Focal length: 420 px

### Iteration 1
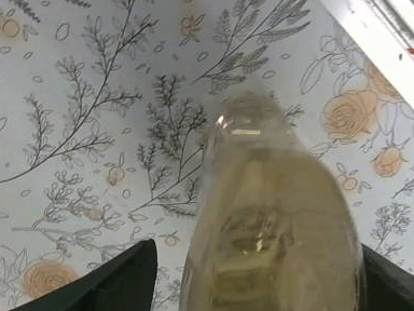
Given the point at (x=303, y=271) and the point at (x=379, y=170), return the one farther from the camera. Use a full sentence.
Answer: Between the point at (x=303, y=271) and the point at (x=379, y=170), the one lying at greater depth is the point at (x=379, y=170).
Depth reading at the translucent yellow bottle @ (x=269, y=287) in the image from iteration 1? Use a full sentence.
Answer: The camera is separated from the translucent yellow bottle @ (x=269, y=287) in the image from iteration 1 by 0.110 m.
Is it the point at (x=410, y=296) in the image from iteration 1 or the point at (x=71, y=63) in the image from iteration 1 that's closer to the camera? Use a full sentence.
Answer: The nearer to the camera, of the point at (x=410, y=296) in the image from iteration 1 and the point at (x=71, y=63) in the image from iteration 1, is the point at (x=410, y=296) in the image from iteration 1.

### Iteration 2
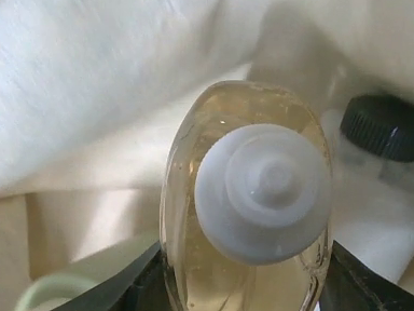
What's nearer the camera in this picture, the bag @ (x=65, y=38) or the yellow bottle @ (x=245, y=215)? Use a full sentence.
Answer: Comparing the bag @ (x=65, y=38) and the yellow bottle @ (x=245, y=215), the smaller distance from the camera belongs to the yellow bottle.
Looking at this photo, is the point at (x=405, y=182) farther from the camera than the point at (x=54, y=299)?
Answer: nope
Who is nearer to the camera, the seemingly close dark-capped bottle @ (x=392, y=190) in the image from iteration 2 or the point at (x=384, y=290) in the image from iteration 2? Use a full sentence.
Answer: When the seemingly close dark-capped bottle @ (x=392, y=190) in the image from iteration 2 and the point at (x=384, y=290) in the image from iteration 2 are compared by distance to the camera, the closer is the point at (x=384, y=290) in the image from iteration 2.
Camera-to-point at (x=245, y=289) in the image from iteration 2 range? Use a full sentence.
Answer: Relative to the camera, the point at (x=245, y=289) in the image from iteration 2 sits at a depth of 0.104 m.
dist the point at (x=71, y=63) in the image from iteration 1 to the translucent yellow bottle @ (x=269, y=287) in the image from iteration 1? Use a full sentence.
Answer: The translucent yellow bottle @ (x=269, y=287) in the image from iteration 1 lies at a distance from the point at (x=71, y=63) in the image from iteration 1 of about 0.180 m.
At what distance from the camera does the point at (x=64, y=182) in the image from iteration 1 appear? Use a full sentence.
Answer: The point at (x=64, y=182) in the image from iteration 1 has a depth from the camera of 0.264 m.
